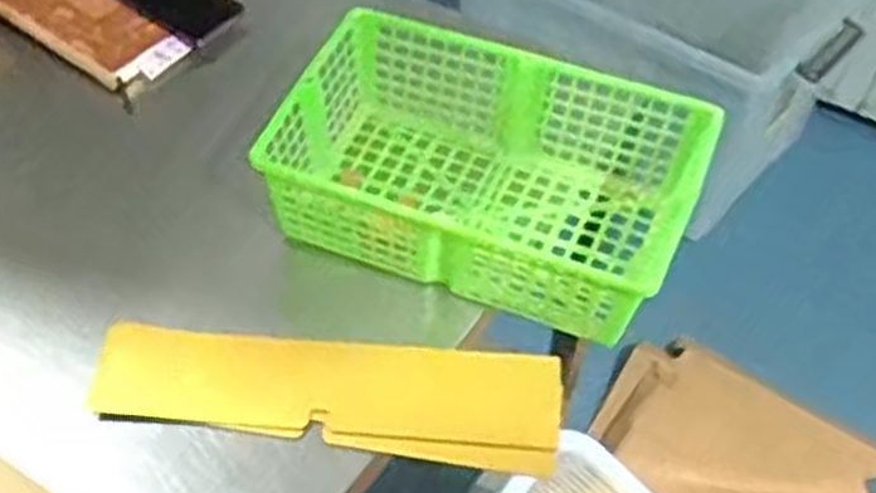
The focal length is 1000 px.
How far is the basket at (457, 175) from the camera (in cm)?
85.8
